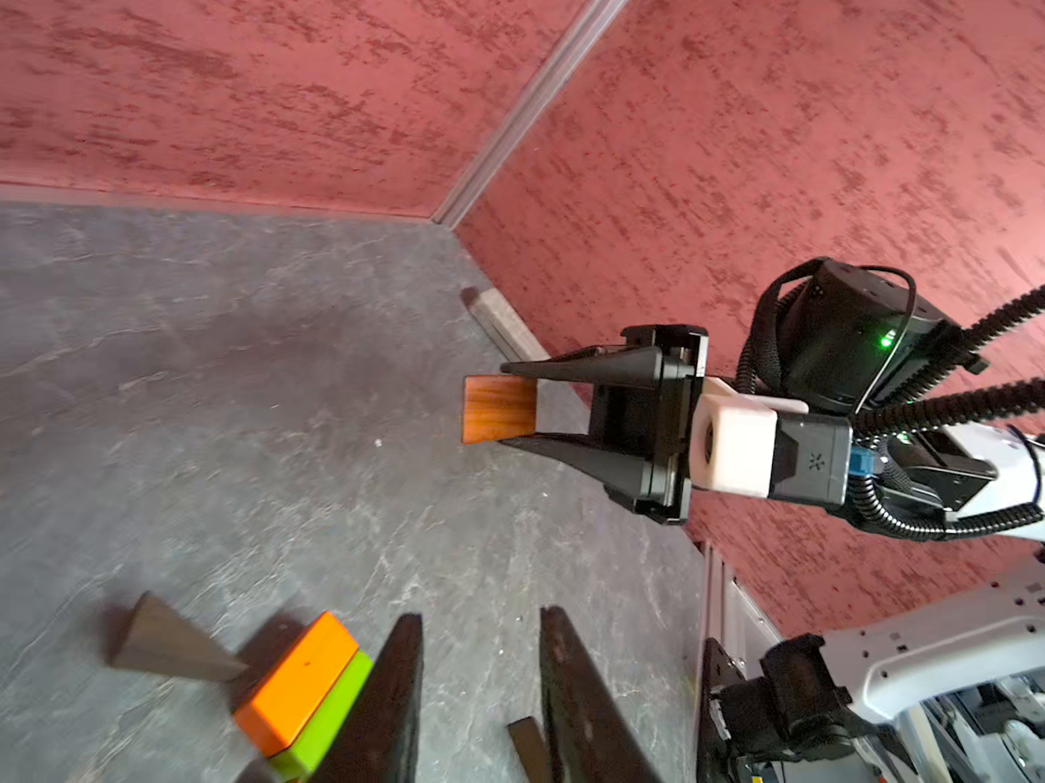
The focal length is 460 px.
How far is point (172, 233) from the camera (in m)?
0.414
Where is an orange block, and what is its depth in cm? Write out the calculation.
Pixel: (290, 694)
Opposite edges: (277, 666), (320, 703)
Size in pixels = √((320 − 277)² + (703 − 666)²) = 57 px
Actual size ≈ 3.1 cm
Depth = focal length × actual size / size in pixels = 460 × 3.1 / 57 = 25.0 cm
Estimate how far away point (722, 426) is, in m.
0.169
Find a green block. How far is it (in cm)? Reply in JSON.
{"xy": [313, 736], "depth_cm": 24.3}
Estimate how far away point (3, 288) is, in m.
0.296
